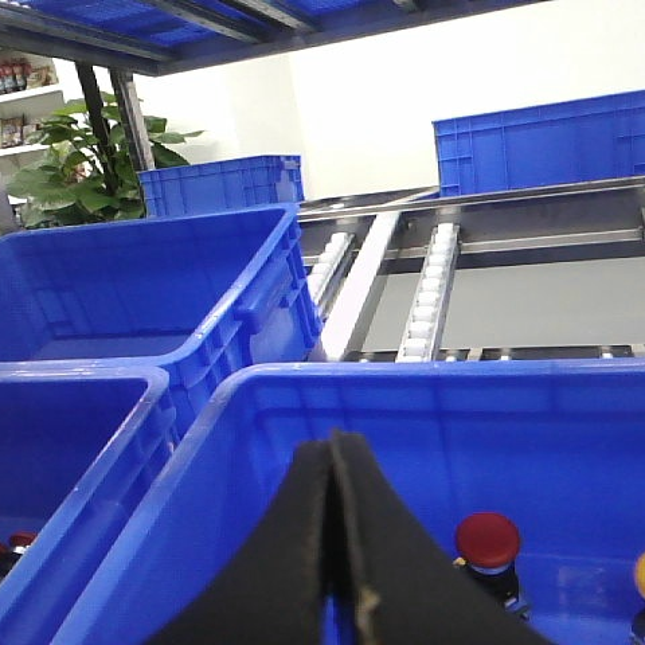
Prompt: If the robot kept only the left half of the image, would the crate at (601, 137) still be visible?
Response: no

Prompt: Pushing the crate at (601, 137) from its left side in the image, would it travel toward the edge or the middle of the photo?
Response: the edge

